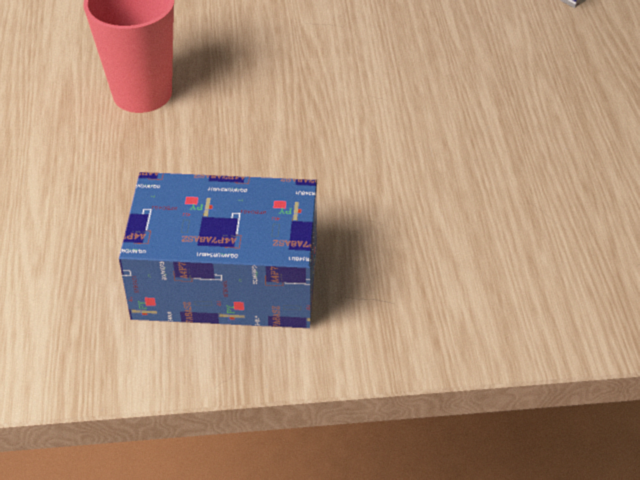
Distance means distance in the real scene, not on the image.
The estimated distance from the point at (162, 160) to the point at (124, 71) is 71 mm.
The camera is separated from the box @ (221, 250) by 682 mm.
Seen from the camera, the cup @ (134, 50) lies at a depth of 806 mm.
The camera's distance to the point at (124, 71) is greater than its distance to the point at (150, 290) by 125 mm.
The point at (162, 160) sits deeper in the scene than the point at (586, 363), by 122 mm.
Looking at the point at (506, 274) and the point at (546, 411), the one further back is the point at (546, 411).
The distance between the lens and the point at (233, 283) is 689 mm.
